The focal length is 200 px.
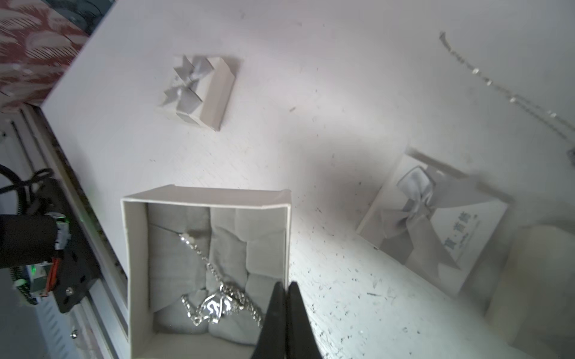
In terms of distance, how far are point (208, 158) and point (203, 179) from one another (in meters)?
0.026

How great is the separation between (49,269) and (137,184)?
0.517ft

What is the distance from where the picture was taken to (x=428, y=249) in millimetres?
145

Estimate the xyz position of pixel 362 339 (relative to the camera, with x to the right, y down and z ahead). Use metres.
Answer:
(0.065, 0.129, 0.173)

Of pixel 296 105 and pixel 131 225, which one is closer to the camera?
pixel 131 225

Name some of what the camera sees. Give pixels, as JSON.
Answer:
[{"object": "grey cushion", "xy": [230, 248]}]

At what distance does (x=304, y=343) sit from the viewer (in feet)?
0.203

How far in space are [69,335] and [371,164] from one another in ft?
1.383

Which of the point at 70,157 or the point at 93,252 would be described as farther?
the point at 70,157

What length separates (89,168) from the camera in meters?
0.320

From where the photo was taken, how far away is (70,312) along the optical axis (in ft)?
0.886

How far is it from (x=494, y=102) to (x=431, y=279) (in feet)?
0.501

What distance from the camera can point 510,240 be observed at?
0.513ft

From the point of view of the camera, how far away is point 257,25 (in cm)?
26.8

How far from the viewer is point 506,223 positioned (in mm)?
159

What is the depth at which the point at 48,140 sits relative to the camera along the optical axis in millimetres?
378

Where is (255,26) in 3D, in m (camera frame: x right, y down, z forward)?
(-0.041, -0.187, 0.269)

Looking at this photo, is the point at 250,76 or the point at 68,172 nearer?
the point at 250,76
